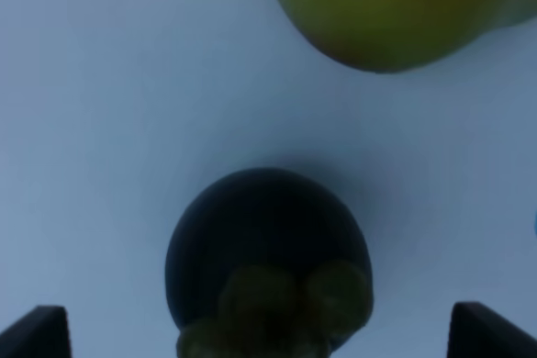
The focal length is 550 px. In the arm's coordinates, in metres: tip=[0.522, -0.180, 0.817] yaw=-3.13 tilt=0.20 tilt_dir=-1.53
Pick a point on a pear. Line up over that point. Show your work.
Pear: pixel (378, 19)
Where the gripper would land: (259, 286)
Gap right in the image ~ 0.028 m
Gap up in the image ~ 0.069 m
Image right, in the arm's axes = (cos(yaw), sin(yaw)) = (cos(-3.13), sin(-3.13)) = (-1.000, -0.012)
Image up, in the arm's axes = (-sin(yaw), cos(yaw)) = (0.012, -1.000)
Move = gap right * image right + gap up * image up = 0.028 * (-1.000, -0.012) + 0.069 * (0.012, -1.000) = (-0.027, -0.069) m
Target = tip + move = (0.522, -0.180) + (-0.027, -0.069) = (0.495, -0.249) m
Length of the move = sqrt((-0.027)**2 + (-0.069)**2) = 0.074 m
Lined up already (within 0.02 m)? 0.074 >= 0.02, so no
